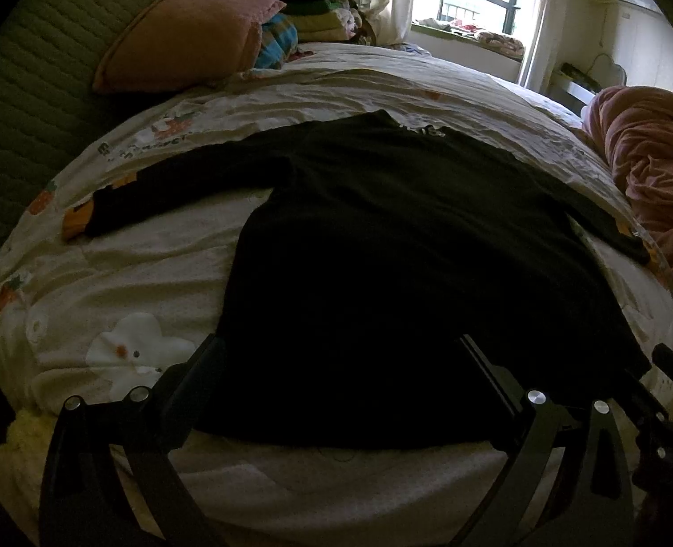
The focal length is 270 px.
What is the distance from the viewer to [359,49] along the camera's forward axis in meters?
1.08

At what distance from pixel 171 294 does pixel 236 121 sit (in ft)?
1.16

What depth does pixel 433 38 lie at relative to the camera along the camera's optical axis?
5.722ft

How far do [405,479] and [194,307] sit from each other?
0.594ft

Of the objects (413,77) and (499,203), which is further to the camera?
(413,77)

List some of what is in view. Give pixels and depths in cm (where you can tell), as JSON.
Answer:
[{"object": "white printed quilt", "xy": [114, 291], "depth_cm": 17.4}, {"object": "green headboard", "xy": [21, 113]}, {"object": "pink pillow", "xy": [186, 38]}]

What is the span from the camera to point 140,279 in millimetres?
189

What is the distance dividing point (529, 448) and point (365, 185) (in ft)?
0.91

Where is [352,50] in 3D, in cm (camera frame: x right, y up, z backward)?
(8.0, 110.3, -103.0)

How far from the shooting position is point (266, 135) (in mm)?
356

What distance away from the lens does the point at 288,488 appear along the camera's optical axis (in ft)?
0.38

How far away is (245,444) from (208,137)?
16.33 inches

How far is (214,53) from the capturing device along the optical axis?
440 mm

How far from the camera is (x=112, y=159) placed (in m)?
0.33

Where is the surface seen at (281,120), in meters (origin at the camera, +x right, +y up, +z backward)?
(-0.092, 0.257, -0.403)

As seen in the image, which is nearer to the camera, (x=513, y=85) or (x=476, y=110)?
(x=476, y=110)

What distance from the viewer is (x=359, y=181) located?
290mm

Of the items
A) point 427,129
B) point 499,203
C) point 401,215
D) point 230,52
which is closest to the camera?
point 401,215
